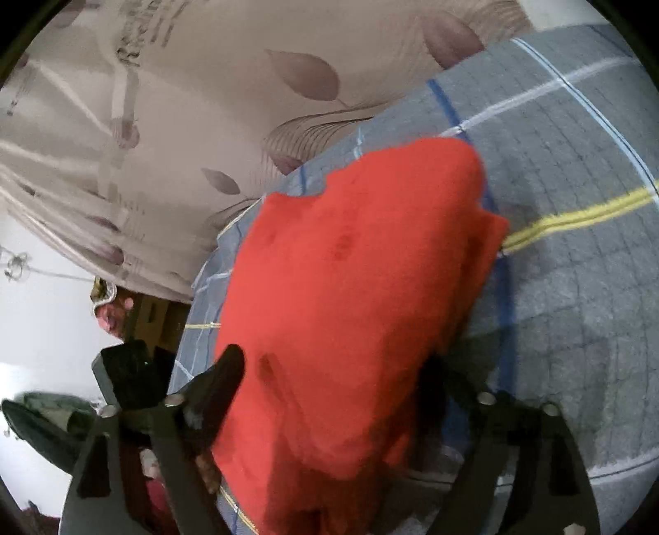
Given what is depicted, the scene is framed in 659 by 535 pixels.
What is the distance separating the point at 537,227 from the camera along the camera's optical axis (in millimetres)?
90

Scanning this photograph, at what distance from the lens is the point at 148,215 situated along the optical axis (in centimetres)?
49.9

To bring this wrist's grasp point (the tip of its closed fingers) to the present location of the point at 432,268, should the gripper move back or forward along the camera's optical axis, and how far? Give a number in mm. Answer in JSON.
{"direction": "back", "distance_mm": 51}

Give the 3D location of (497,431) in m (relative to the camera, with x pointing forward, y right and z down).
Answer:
(0.053, 0.050, 0.045)

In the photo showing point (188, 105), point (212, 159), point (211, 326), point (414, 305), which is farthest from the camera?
point (211, 326)

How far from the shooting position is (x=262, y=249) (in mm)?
190

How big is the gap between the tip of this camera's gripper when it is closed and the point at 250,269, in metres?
0.09

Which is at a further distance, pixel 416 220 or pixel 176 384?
pixel 176 384

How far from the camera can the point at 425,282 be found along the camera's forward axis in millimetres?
79

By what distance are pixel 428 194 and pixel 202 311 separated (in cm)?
57.2

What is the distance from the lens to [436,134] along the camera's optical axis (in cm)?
16.6

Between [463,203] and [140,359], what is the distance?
1.074ft

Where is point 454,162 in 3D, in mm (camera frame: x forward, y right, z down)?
(73, 43, -40)

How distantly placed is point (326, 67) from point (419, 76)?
9.5cm

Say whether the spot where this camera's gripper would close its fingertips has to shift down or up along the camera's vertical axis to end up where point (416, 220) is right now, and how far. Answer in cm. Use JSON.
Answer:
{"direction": "up", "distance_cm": 5.7}

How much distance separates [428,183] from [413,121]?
0.16 m

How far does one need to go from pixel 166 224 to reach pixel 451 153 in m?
0.66

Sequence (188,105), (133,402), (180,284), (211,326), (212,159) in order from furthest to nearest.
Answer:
(180,284) > (211,326) > (212,159) > (188,105) > (133,402)

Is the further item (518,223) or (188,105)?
(188,105)

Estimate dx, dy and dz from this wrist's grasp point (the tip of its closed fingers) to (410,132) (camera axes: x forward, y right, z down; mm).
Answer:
(58, 70, -166)

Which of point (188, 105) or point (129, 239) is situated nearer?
point (188, 105)

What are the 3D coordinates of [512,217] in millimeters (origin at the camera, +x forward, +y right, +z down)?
(102, 94, -32)

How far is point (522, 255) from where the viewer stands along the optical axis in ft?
0.31

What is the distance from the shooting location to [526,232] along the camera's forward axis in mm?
94

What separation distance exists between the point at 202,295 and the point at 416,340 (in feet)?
2.05

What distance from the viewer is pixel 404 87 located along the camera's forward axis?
7.99 inches

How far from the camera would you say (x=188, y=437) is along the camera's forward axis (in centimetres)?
6.3
